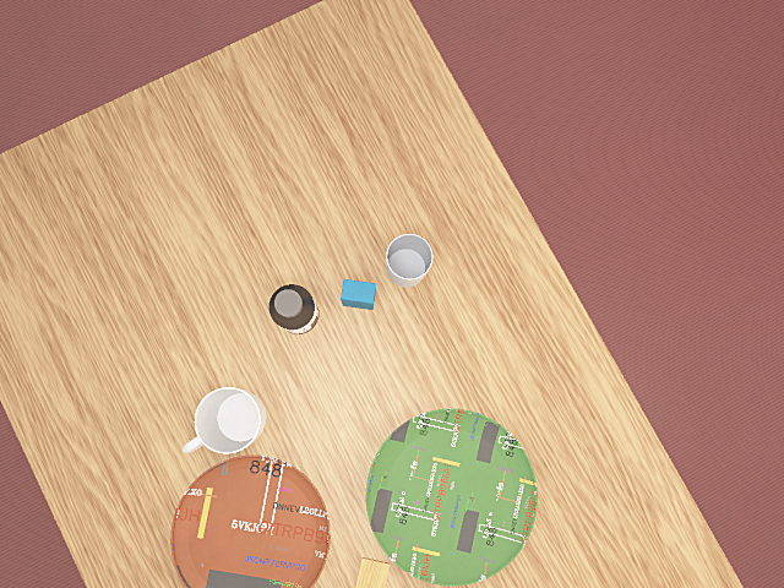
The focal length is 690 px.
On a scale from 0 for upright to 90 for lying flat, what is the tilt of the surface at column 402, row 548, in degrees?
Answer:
68
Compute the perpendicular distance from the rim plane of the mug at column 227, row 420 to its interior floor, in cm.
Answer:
8.4
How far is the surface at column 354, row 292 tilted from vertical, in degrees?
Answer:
90
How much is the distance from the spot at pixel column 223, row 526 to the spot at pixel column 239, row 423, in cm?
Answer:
12.2
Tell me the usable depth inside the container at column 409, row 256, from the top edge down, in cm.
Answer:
7.3
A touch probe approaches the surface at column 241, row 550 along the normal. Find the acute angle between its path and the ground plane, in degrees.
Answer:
90
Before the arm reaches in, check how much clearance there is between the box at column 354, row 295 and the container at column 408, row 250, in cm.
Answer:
2.2
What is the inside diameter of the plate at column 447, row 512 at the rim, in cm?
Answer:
20.3
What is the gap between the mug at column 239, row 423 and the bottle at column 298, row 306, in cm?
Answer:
8.2
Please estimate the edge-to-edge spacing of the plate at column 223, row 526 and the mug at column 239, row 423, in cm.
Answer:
1.3
